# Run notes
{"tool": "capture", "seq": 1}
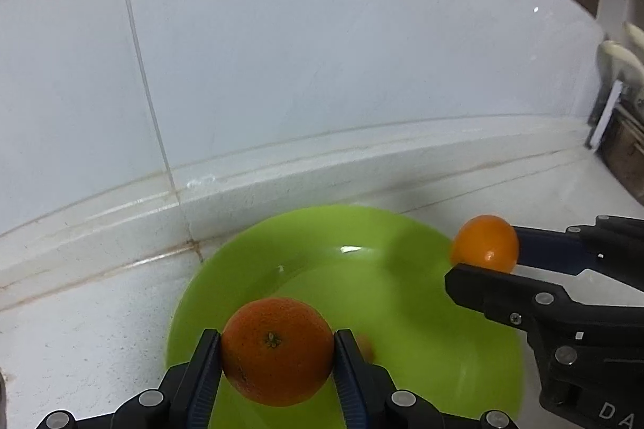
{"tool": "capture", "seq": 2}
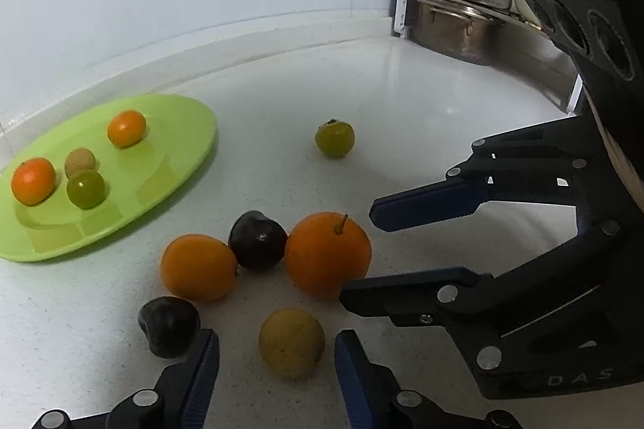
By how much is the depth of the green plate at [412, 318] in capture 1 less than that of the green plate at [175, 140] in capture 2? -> 4.7 centimetres.
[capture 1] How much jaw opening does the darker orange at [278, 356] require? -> 3.8 centimetres.
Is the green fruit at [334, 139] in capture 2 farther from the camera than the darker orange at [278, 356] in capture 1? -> Yes.
